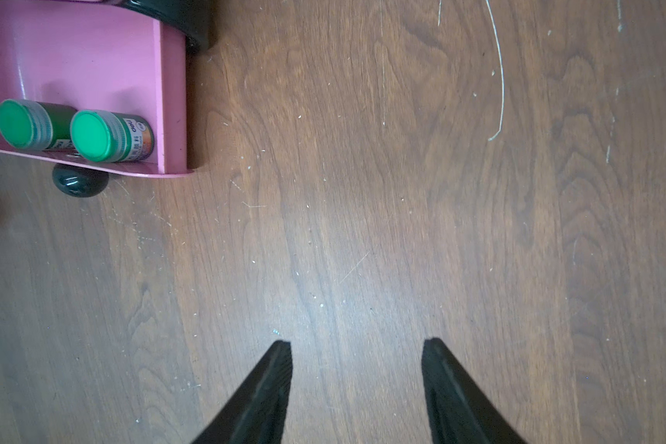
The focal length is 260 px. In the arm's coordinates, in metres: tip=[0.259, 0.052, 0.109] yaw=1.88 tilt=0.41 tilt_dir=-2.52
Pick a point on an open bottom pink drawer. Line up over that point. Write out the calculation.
Open bottom pink drawer: pixel (91, 55)
Going straight down, the gripper lands at: (380, 271)
Gap right in the picture: about -0.239 m
Gap up in the picture: about 0.157 m
Picture right, in the arm's axes = (cos(yaw), sin(yaw)) = (cos(1.88), sin(1.88)) = (-0.304, 0.953)
Picture up, in the arm's axes = (-sin(yaw), cos(yaw)) = (-0.953, -0.304)
Move = gap right * picture right + gap up * picture up = -0.239 * (-0.304, 0.953) + 0.157 * (-0.953, -0.304) = (-0.077, -0.275) m
Goal = tip + move = (0.259, 0.052) + (-0.077, -0.275) = (0.182, -0.223) m
Distance to move = sqrt((-0.077)^2 + (-0.275)^2) = 0.286 m
Lined up before the move (within 0.02 m)? 0.286 >= 0.02, so no
